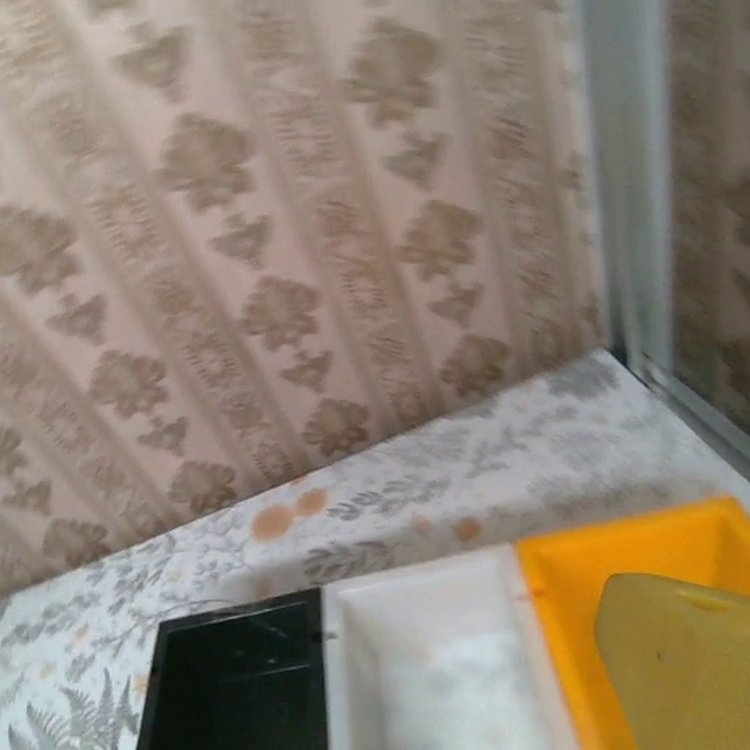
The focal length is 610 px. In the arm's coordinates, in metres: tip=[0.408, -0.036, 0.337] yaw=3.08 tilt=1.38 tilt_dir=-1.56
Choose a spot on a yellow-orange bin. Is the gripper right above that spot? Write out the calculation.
Yellow-orange bin: at (707, 542)
Where the gripper would land: below the picture
Offset right in the picture ≈ 0.148 m
Offset up in the picture ≈ 0.158 m
Picture right, in the arm's axes = (cos(yaw), sin(yaw)) = (cos(3.08), sin(3.08)) = (-0.998, 0.062)
Picture up, in the arm's axes = (-sin(yaw), cos(yaw)) = (-0.062, -0.998)
Move = offset right · picture right + offset up · picture up = 0.148 · (-0.998, 0.062) + 0.158 · (-0.062, -0.998) = (-0.158, -0.149) m
Target = tip + move = (0.408, -0.036) + (-0.158, -0.149) = (0.250, -0.185) m
Length of the move = √((-0.158)² + (-0.149)²) = 0.217 m
Lined up (within 0.02 m)? 0.217 ≥ 0.02, so no
